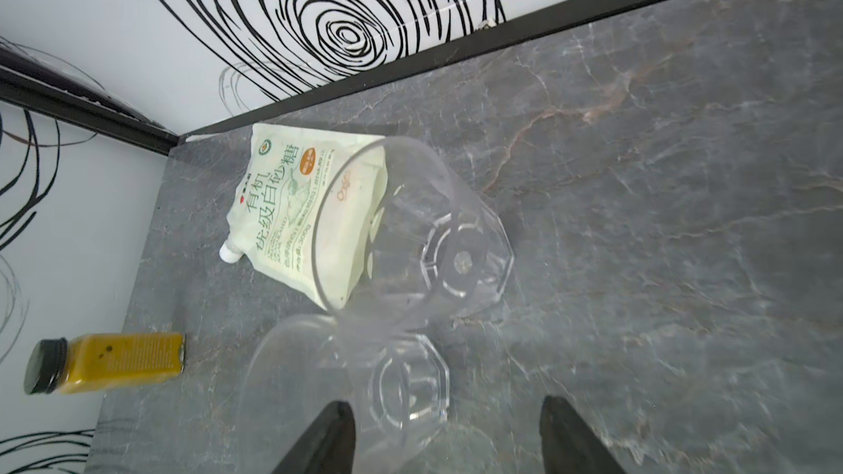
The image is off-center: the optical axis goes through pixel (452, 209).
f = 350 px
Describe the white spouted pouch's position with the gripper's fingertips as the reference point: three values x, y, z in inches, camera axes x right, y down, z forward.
(-5.6, -4.0, 9.8)
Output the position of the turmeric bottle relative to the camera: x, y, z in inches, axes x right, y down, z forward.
(-12.5, 4.9, 12.6)
